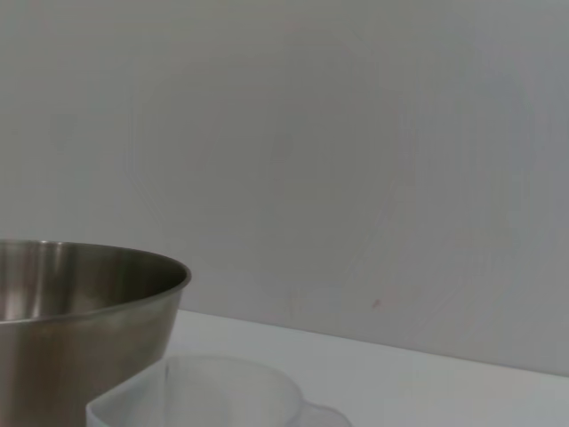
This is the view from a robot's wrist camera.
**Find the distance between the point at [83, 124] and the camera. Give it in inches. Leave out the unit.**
22.7

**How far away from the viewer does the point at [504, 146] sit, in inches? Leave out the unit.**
17.4

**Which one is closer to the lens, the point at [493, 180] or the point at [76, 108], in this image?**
point at [493, 180]

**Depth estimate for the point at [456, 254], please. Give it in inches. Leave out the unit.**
18.4

